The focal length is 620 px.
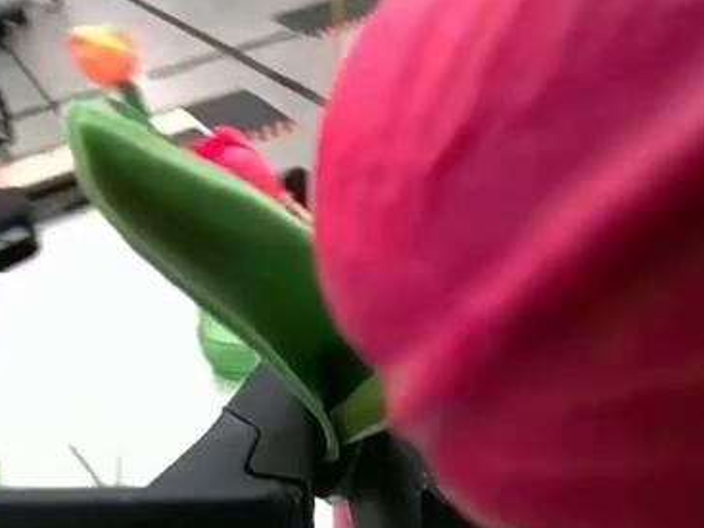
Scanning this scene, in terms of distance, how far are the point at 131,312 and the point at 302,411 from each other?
0.583 metres

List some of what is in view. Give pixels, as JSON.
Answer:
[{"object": "red-pink tulip", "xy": [601, 231]}, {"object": "green leaf", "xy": [219, 239]}]

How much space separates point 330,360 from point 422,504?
24mm

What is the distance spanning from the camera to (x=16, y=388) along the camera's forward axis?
1.746 feet

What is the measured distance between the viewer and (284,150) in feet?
8.572

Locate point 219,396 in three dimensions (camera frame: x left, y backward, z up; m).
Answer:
(0.119, -0.543, -0.118)

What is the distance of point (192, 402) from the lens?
53.5cm

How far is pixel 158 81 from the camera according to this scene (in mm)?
3095

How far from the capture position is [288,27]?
369.7 cm

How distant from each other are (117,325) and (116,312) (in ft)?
0.066

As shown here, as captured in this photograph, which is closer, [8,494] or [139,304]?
[8,494]

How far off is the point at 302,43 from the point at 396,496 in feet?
12.079

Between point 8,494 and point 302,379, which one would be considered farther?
point 302,379

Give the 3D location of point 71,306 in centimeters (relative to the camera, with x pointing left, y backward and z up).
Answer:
(29.4, -61.5, -4.5)

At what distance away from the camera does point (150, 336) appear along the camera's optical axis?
592mm

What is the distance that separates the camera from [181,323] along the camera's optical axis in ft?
1.993

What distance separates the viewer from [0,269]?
391 millimetres

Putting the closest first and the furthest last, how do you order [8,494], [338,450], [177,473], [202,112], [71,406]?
[8,494] → [177,473] → [338,450] → [71,406] → [202,112]
